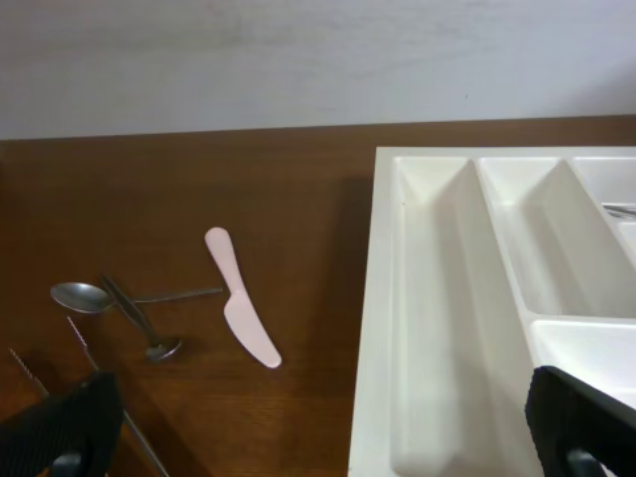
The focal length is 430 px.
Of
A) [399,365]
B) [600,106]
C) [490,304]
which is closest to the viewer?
[399,365]

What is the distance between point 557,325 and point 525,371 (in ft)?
0.109

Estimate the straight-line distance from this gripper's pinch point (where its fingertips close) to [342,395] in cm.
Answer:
18.3

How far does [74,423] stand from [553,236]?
1.282 ft

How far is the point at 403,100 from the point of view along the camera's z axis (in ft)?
1.913

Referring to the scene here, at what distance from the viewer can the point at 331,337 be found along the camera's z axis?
0.996 ft

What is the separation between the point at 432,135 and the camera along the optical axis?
55.5cm

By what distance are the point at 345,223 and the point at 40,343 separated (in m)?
0.266

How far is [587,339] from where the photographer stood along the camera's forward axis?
9.60 inches

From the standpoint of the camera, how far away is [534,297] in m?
0.323

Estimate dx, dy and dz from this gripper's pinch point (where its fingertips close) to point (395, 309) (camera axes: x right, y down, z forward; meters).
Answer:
(0.047, 0.010, 0.172)

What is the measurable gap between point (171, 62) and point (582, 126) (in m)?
0.548

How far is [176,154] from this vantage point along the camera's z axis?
0.565 metres

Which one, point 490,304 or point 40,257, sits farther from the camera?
point 40,257

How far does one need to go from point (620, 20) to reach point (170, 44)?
22.29 inches

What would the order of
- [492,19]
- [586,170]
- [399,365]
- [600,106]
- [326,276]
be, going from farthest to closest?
[600,106] → [492,19] → [586,170] → [326,276] → [399,365]

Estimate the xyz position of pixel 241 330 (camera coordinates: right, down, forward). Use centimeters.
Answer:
(-5.5, 6.7, 31.4)

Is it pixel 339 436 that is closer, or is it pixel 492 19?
pixel 339 436

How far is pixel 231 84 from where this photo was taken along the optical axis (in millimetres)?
588

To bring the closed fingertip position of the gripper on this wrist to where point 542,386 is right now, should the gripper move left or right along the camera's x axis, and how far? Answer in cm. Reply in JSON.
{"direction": "right", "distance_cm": 4.6}

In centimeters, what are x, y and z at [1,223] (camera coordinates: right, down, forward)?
(-33.7, -1.6, 46.3)

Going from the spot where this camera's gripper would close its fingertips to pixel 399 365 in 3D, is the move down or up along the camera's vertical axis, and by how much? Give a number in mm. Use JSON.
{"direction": "down", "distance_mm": 47}

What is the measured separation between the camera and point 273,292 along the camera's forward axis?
345 millimetres

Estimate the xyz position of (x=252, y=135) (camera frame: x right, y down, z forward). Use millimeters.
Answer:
(-90, -141, 596)

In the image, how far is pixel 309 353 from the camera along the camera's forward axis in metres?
0.294

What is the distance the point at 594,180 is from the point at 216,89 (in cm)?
47.0

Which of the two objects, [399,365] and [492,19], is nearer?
[399,365]
